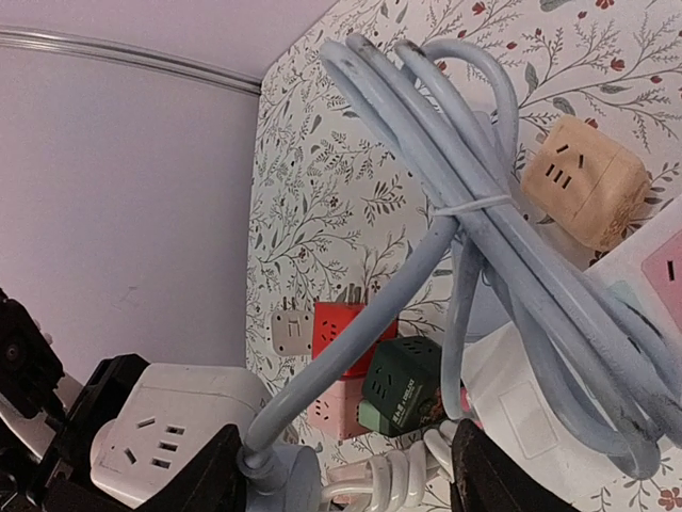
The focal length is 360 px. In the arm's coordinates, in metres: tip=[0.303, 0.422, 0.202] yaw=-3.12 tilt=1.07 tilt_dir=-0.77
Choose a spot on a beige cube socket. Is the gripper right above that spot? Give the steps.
Beige cube socket: pixel (583, 178)
Spot straight below the gripper: (346, 442)
Gap right in the image ≈ 0.045 m
Gap up in the image ≈ 0.104 m
Image right, in the arm's axes = (cos(yaw), sin(yaw)) = (cos(-3.12), sin(-3.12)) = (-1.000, -0.022)
Image up, in the arm's axes = (-sin(yaw), cos(yaw)) = (0.022, -1.000)
Move = gap right × image right + gap up × image up = 0.045 × (-1.000, -0.022) + 0.104 × (0.022, -1.000) = (-0.043, -0.105) m
New position = tip + move = (0.303, 0.422) + (-0.043, -0.105) = (0.260, 0.317) m
Distance to move = √((-0.043)² + (-0.105)²) = 0.113 m
Lined up (within 0.02 m)? 0.113 ≥ 0.02, so no
